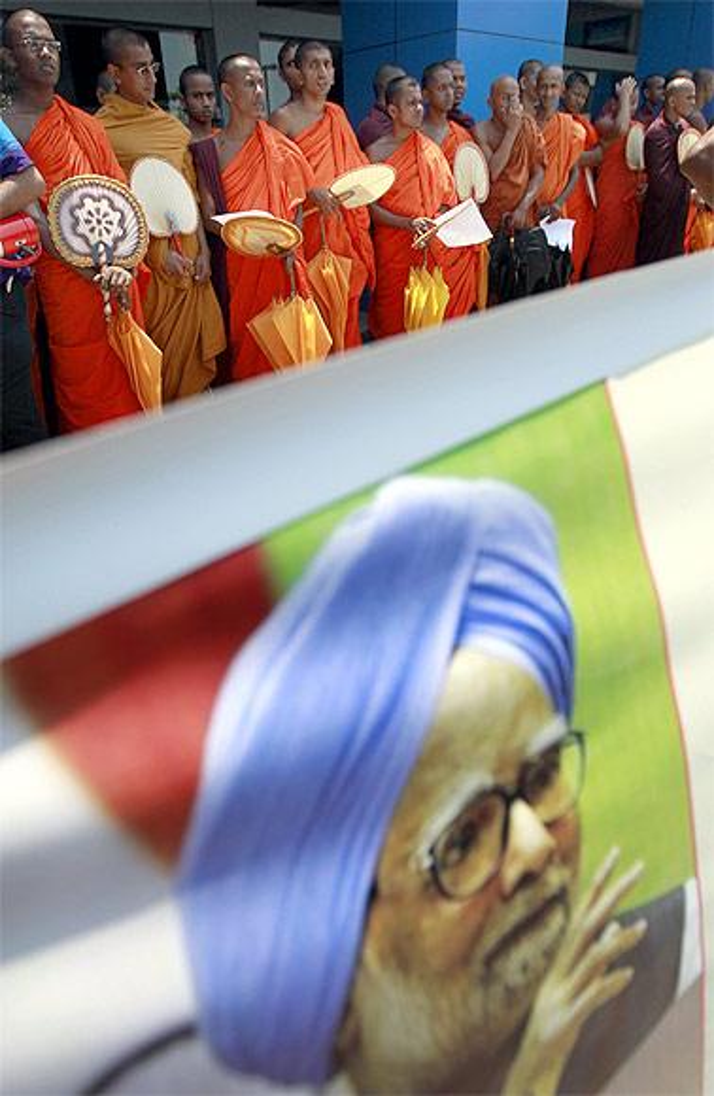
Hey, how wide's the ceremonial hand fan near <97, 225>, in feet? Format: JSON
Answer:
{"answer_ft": 1.3}
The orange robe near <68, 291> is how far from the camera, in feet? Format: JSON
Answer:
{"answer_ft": 15.1}
